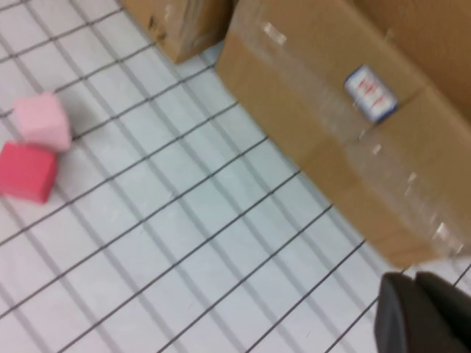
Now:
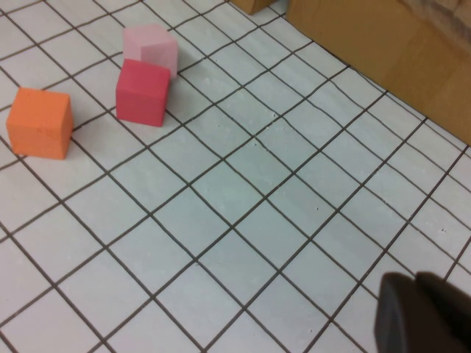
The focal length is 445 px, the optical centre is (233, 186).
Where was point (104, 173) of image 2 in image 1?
out of view
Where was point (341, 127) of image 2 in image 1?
[241, 212]
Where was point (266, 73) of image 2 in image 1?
[175, 143]
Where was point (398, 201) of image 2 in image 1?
[273, 301]
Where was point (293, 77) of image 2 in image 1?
[204, 148]
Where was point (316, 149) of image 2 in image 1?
[205, 239]
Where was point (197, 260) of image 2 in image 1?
out of view
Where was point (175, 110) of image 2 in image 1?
[65, 184]
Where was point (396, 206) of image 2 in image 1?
[269, 307]
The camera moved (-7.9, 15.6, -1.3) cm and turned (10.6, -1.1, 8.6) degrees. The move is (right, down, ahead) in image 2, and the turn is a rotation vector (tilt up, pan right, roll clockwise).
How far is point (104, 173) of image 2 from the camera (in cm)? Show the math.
In image 1: out of view, so can't triangulate
Depth ≈ 33.6 cm
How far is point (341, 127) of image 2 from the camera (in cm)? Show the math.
In image 1: (241, 212)
Lens distortion: small
Corrected for the turn = (241, 212) rotated by (-10.6, 1.1, -8.6) degrees = (260, 294)
Parallax in y = 294 - 127 = 167 px
Pixels from centre = 294 - 186 = 108 px
Depth = (focal length × move down - pixels from centre × move ahead) / parallax = (445 × 15.6 - 108 × (-1.3)) / 167 = (6942 - (-140.4)) / 167 = 7082.4 / 167 = 42.4 cm
